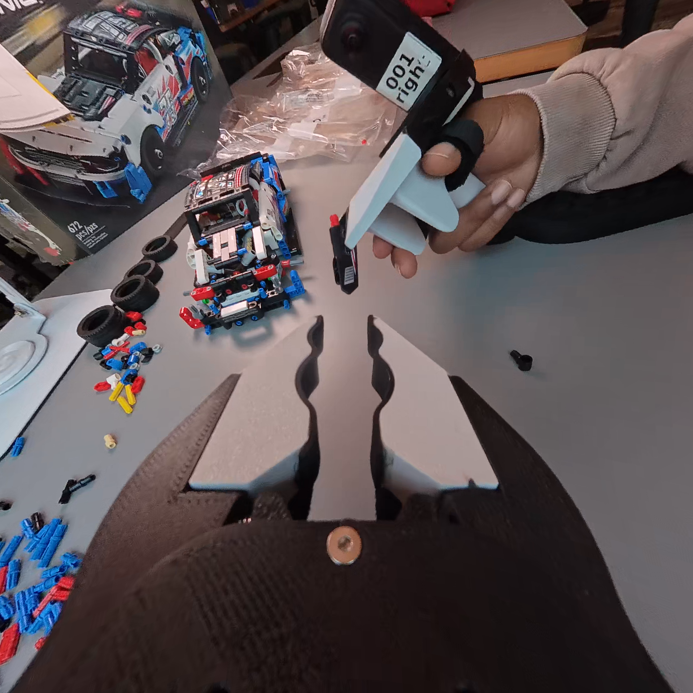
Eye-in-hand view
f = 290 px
Query: Need the farther of the spot at pixel (141, 17) and the spot at pixel (599, 288) from the camera. Reply in plain English.
Result: The spot at pixel (141, 17) is deeper.
Query: How far away from the viewer does the spot at pixel (426, 490) sit? Round it. Reply in plain English.
Result: It's 6 cm away.
Query: What's the as-the-crow-flies distance from the spot at pixel (654, 315) to the spot at pixel (663, 421)? Round it. Reply in plain English.
Result: Somewhere around 8 cm.
Query: Compute the depth of the spot at pixel (663, 421) in camera coordinates. Round it. Reply in plain English.
Result: About 16 cm.
Query: Tell me: the spot at pixel (290, 172) or the spot at pixel (331, 352), which is nearer the camera? Reply in plain English.
Result: Pretty sure it's the spot at pixel (331, 352).
